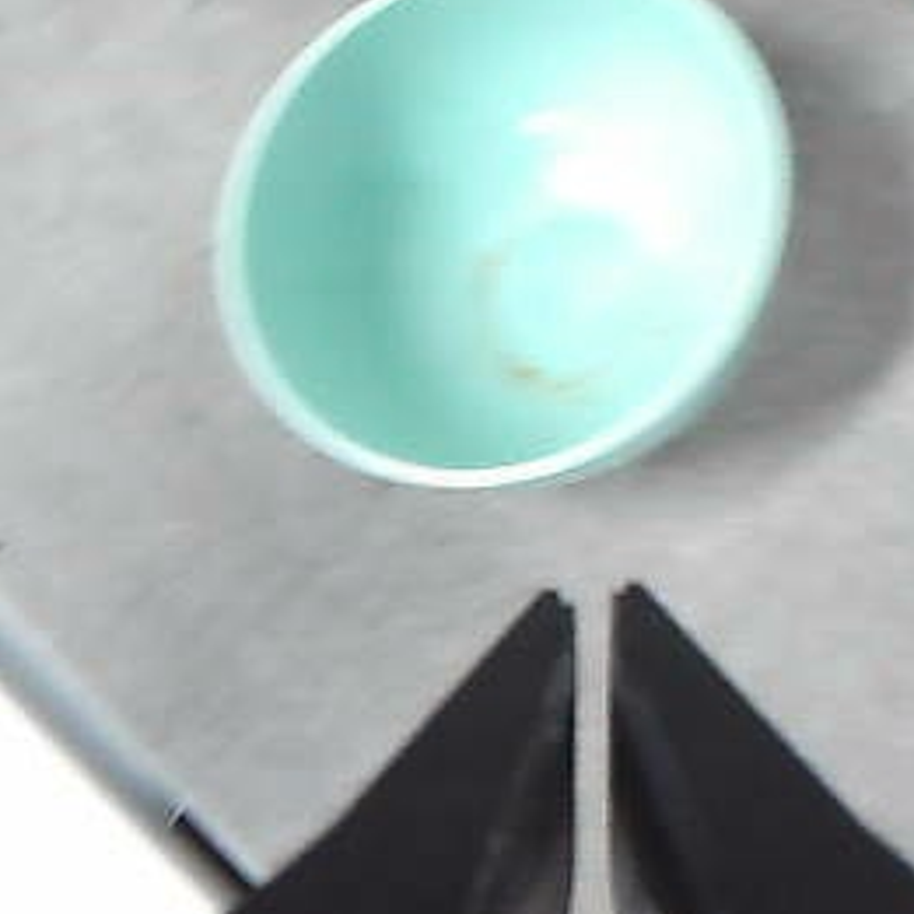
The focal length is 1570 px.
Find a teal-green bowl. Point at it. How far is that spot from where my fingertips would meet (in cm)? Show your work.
Where the fingertips would meet: pixel (597, 640), depth ≈ 12.3 cm
Teal-green bowl: pixel (506, 215), depth ≈ 38.2 cm
Forward = object depth - fingertip depth = 38.2 - 12.3 = 25.9 cm
Right of the fingertips ≈ -2.0 cm
Down from the fingertips ≈ -4.1 cm
Straight-line distance = √(forward² + right² + down²) = √(25.9² + (-2.0)² + (-4.1)²) = 26.3 cm
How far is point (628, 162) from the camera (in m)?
0.381
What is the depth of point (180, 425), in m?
0.386
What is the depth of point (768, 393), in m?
0.349
